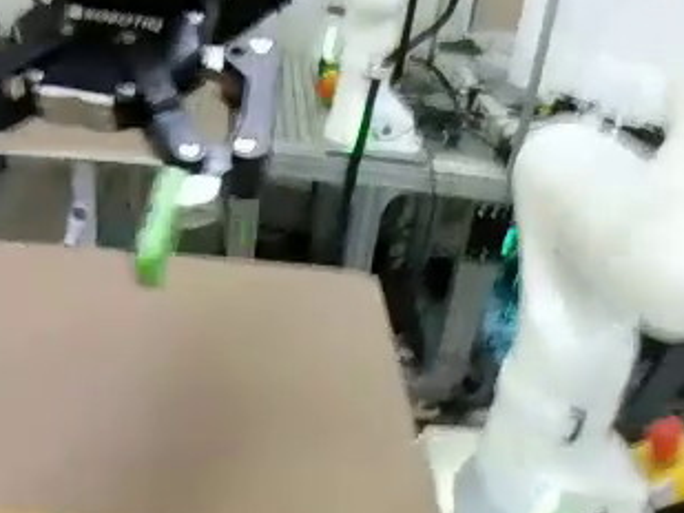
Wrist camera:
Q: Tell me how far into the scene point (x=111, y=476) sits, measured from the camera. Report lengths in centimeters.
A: 56.1 cm
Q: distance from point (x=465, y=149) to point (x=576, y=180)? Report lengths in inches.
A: 46.6 in
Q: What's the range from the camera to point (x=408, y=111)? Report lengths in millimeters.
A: 1910 mm
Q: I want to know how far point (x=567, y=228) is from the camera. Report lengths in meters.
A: 0.629 m
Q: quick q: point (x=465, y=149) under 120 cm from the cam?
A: nope
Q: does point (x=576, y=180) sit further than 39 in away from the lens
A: nope
